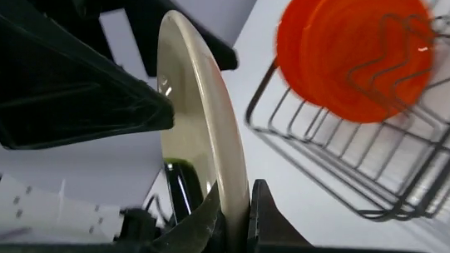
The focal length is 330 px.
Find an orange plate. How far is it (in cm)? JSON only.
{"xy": [368, 42], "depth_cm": 35.9}
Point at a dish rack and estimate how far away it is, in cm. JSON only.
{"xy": [430, 166], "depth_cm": 31.8}
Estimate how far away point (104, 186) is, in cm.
83.8
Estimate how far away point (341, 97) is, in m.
0.363
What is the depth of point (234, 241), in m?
0.098
